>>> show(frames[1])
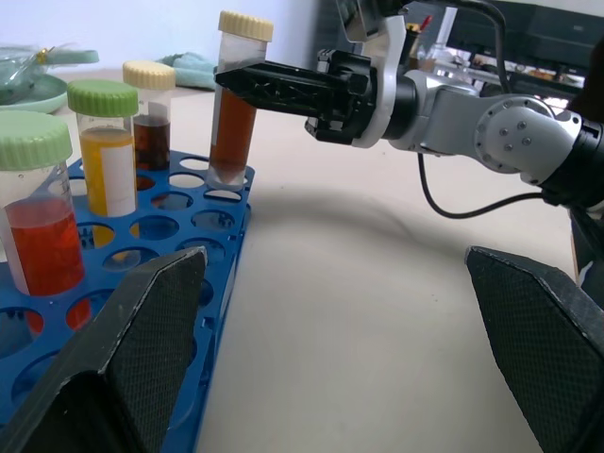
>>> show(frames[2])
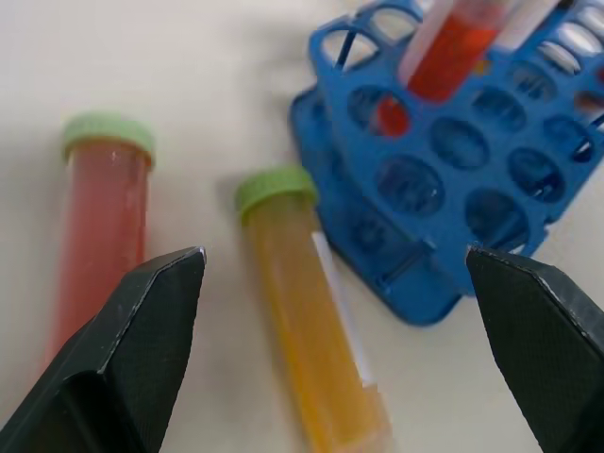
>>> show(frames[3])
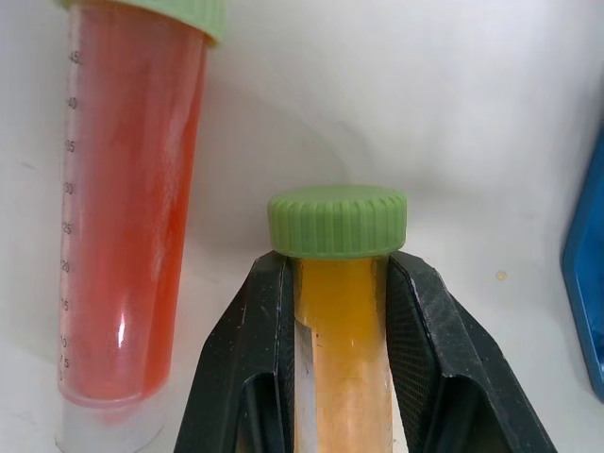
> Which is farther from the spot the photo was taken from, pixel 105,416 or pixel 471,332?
It would be pixel 105,416.
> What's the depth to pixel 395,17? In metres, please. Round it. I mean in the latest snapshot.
Roughly 0.09 m.
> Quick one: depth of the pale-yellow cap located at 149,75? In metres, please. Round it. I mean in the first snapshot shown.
0.25 m from the camera.
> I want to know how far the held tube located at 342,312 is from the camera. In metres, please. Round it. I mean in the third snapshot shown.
It's about 0.08 m away.
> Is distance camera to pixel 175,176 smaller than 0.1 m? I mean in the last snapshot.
yes
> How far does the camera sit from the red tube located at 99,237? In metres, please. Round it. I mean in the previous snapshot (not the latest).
Close to 0.13 m.
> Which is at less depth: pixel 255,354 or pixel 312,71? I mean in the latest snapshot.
Closer: pixel 255,354
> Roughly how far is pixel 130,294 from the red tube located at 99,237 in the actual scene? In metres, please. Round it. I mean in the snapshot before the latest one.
It's about 0.07 m.
